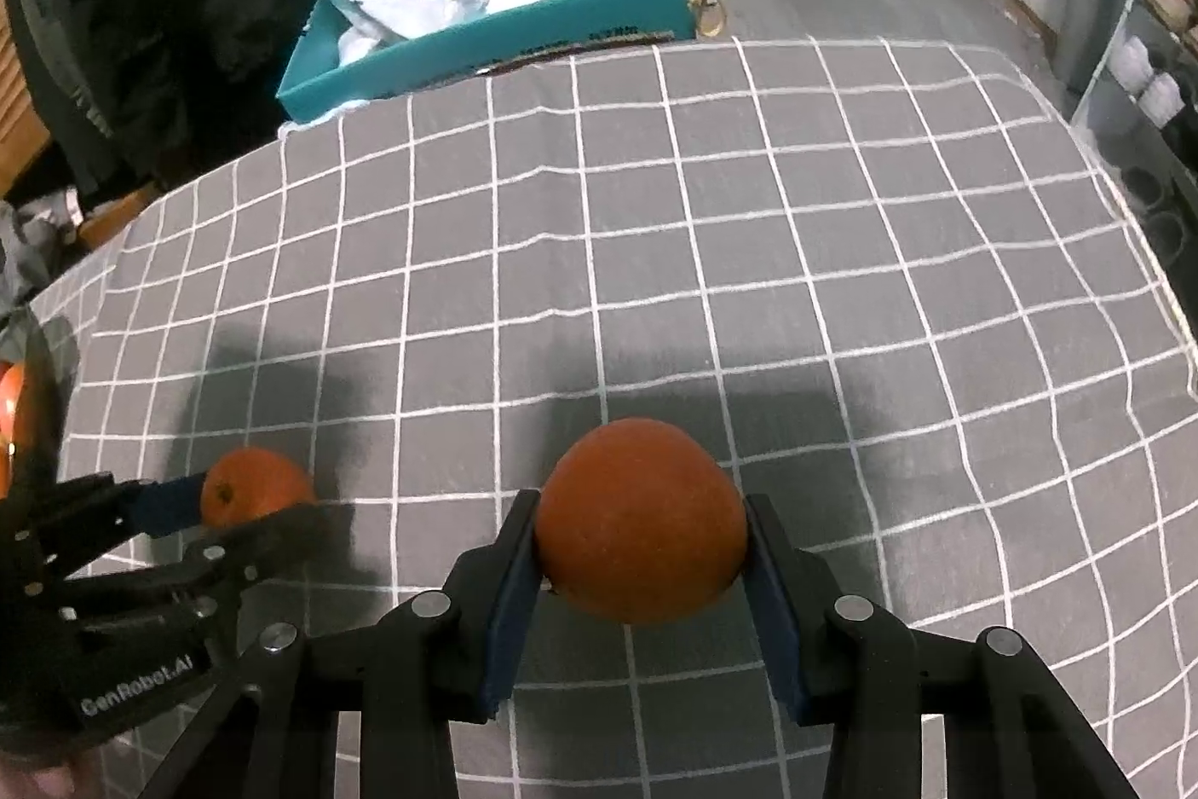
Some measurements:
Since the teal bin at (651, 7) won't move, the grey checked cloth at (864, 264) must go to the left in the image to meet it.
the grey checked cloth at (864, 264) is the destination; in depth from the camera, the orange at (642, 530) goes farther
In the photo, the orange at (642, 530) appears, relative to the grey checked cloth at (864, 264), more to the left.
